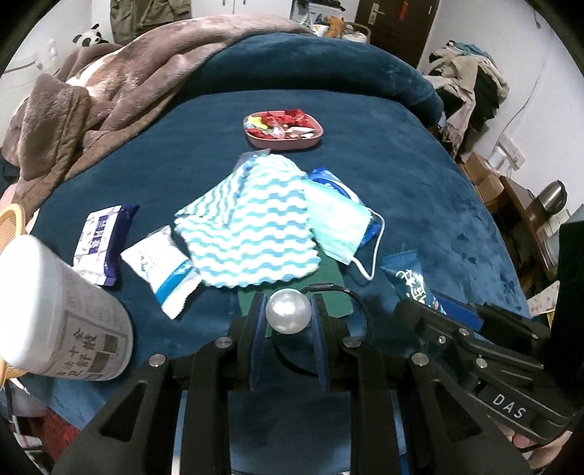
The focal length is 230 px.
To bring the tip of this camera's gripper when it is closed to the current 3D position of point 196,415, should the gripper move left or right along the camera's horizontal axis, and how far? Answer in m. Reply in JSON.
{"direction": "left", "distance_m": 0.026}

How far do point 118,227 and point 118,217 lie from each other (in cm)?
1.4

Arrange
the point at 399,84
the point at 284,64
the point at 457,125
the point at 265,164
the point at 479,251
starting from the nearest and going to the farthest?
1. the point at 265,164
2. the point at 479,251
3. the point at 284,64
4. the point at 399,84
5. the point at 457,125

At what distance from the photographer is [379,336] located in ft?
0.66

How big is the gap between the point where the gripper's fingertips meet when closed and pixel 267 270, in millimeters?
72

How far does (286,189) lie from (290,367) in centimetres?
16.6

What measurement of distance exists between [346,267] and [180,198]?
0.24 meters

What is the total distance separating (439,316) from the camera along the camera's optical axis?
106 millimetres

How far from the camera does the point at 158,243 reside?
8.27 inches

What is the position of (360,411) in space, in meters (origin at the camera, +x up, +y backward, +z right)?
(-0.049, -0.049, 0.020)

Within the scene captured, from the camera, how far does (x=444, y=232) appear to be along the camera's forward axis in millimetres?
292

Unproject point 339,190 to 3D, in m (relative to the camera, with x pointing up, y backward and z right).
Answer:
(0.064, -0.264, 0.060)

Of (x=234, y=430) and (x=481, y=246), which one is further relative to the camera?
(x=481, y=246)

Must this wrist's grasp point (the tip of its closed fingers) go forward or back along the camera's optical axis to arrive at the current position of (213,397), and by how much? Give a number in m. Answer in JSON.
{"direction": "back", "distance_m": 0.078}

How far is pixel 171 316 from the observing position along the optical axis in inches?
7.17

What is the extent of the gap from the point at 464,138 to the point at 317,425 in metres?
1.73

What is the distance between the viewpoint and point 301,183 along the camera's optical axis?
20.8cm

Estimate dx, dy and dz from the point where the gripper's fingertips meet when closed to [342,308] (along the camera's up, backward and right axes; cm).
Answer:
(-2.5, -6.6, 4.8)

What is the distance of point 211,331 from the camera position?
0.635ft

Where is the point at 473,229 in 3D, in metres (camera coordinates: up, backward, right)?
(0.023, -0.300, 0.325)

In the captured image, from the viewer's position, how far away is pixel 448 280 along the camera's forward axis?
0.803ft

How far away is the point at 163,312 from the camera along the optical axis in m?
0.20

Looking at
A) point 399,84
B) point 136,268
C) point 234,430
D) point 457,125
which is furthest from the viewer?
point 457,125

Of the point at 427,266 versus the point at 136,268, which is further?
the point at 427,266

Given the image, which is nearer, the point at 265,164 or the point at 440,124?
the point at 265,164

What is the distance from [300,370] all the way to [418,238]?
0.23 metres

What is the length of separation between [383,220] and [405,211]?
5.3 centimetres
